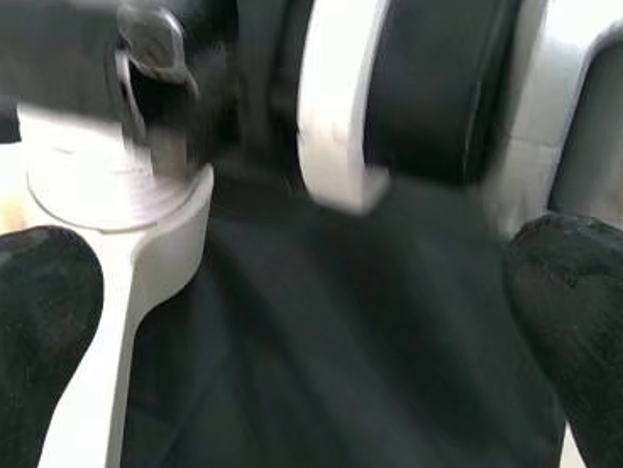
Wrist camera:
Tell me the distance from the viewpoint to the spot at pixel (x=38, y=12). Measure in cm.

About 11.7cm.

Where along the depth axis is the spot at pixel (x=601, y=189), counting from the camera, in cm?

About 10.4cm.

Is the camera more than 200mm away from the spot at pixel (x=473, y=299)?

Yep.

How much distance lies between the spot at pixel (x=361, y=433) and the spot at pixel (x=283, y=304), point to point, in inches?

About 2.0in.

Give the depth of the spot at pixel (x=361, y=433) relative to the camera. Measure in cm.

About 21.4cm.

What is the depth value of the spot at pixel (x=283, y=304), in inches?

About 9.5in.

